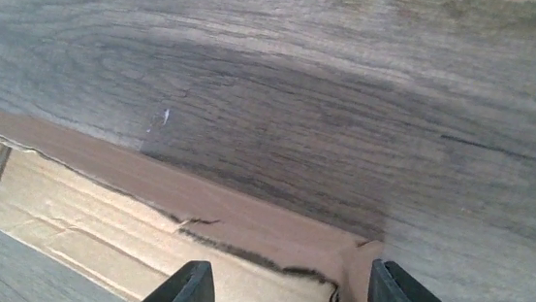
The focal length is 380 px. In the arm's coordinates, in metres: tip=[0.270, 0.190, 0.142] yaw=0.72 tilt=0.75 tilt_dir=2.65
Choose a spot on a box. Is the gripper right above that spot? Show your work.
Box: pixel (117, 215)
Going straight down, the gripper lands at: (323, 274)
Error right in the picture ≈ -0.086 m
Error up in the picture ≈ 0.021 m
Picture right, in the arm's axes = (cos(yaw), sin(yaw)) = (cos(0.72), sin(0.72)) = (0.752, 0.659)
Picture up, in the arm's axes = (-sin(yaw), cos(yaw)) = (-0.659, 0.752)
Move = error right × picture right + error up × picture up = -0.086 × (0.752, 0.659) + 0.021 × (-0.659, 0.752) = (-0.079, -0.041) m
New position = tip + move = (0.270, 0.190) + (-0.079, -0.041) = (0.191, 0.149) m
Length of the move = √((-0.079)² + (-0.041)²) = 0.089 m
Lined up (within 0.02 m)? 0.089 ≥ 0.02, so no
